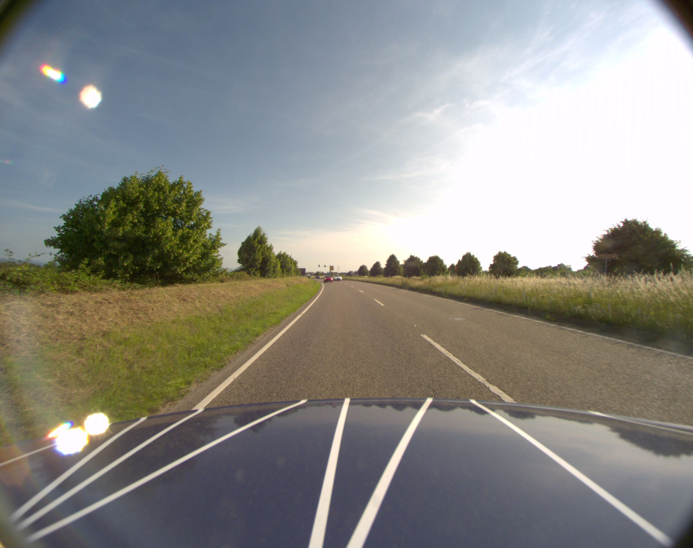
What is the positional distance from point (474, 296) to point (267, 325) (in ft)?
32.5

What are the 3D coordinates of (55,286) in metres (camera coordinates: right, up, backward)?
(-7.58, -0.25, -6.30)

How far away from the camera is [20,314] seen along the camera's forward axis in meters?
3.75

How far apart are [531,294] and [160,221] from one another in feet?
48.5

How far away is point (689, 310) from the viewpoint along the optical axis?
17.3 ft

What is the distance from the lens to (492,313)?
372 inches

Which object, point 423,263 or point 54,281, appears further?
point 423,263

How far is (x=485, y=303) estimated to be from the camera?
1084cm

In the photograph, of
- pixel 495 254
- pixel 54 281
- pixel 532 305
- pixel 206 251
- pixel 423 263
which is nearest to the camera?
pixel 54 281

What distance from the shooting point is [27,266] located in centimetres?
602

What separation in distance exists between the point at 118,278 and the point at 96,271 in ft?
2.34

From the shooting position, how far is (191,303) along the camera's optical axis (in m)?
7.12

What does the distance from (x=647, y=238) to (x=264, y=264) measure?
3487 cm

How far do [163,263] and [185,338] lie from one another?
235 inches

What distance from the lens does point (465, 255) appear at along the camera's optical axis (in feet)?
164

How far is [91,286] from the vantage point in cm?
712

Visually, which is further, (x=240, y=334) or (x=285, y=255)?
(x=285, y=255)

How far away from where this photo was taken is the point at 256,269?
24554 mm

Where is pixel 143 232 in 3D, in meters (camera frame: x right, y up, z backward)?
(-7.96, 1.70, -9.47)

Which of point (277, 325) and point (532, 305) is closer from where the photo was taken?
point (277, 325)

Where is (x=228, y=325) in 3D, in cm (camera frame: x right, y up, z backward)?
(-344, -140, -699)

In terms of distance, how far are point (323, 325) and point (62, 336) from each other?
5660 millimetres

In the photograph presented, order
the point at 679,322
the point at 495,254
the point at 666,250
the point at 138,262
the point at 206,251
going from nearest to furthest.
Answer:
the point at 679,322 < the point at 138,262 < the point at 206,251 < the point at 666,250 < the point at 495,254
